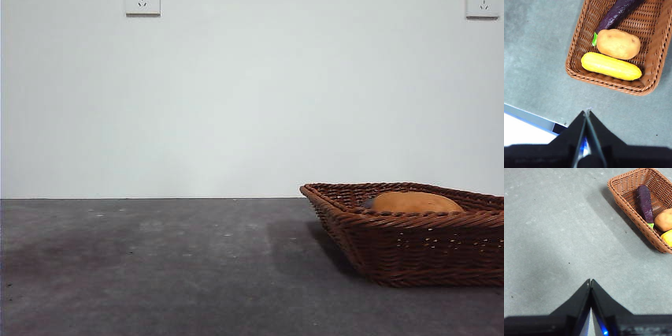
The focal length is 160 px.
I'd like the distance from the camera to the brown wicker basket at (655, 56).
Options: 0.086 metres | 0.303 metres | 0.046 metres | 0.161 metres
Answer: 0.303 metres
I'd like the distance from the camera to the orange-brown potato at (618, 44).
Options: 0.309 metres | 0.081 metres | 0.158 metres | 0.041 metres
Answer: 0.309 metres
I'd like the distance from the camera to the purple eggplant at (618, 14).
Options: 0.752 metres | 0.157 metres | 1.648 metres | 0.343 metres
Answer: 0.343 metres
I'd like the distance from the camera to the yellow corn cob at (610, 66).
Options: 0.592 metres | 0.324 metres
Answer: 0.324 metres
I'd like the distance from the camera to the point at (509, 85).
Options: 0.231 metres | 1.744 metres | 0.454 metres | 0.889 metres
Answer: 0.454 metres
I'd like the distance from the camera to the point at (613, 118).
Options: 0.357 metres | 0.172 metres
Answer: 0.357 metres
